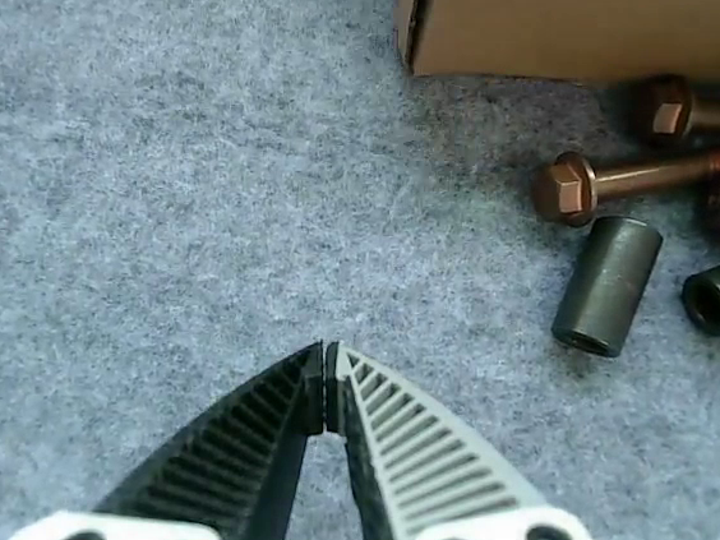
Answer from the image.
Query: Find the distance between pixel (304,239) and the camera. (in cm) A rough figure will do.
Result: Pixel (304,239) lies at roughly 15 cm from the camera.
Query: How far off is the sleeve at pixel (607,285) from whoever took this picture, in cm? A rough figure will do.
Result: From where the picture was taken, the sleeve at pixel (607,285) is about 14 cm away.
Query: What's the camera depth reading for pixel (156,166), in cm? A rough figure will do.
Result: Pixel (156,166) sits 15 cm from the camera.
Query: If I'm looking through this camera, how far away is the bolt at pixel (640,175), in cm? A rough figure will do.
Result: From where the picture was taken, the bolt at pixel (640,175) is about 15 cm away.
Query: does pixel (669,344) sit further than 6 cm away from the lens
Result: Yes.
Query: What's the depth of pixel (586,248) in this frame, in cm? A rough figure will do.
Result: Looking through the camera, pixel (586,248) is about 15 cm away.
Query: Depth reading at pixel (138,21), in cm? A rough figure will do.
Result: The camera depth at pixel (138,21) is 16 cm.
